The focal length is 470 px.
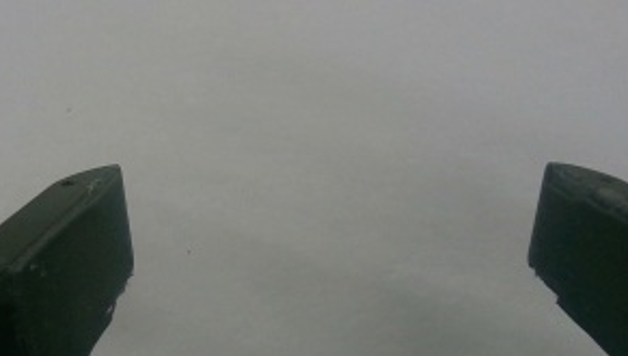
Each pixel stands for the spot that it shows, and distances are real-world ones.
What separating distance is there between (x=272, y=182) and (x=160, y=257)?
40 millimetres

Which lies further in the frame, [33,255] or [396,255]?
[396,255]

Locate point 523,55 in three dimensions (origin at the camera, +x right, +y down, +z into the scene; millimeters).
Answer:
(76, -45, 174)

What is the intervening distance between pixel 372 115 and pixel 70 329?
4.42 inches

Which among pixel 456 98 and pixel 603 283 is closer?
pixel 603 283

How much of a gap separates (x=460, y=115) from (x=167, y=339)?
115 mm

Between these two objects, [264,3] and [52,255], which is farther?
[264,3]

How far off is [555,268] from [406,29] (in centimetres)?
11.5

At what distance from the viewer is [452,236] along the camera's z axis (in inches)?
5.46

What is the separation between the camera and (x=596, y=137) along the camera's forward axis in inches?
6.22

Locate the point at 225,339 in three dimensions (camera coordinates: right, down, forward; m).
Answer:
(-0.023, 0.043, 0.122)

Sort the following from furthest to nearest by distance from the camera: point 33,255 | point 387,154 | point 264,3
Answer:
1. point 264,3
2. point 387,154
3. point 33,255

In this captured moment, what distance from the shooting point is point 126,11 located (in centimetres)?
17.5

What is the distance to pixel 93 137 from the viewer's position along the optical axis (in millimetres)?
149

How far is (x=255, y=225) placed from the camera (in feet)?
0.451

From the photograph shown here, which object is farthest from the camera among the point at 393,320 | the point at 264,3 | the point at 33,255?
the point at 264,3

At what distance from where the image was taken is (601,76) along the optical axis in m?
0.171

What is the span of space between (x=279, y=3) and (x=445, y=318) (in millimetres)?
127

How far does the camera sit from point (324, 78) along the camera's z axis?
0.164m

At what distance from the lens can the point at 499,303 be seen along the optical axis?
0.426 feet

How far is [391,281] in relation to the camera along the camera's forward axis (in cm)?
13.1

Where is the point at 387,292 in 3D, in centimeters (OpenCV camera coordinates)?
(2.0, 3.2, 13.0)

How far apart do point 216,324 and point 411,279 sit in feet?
0.180
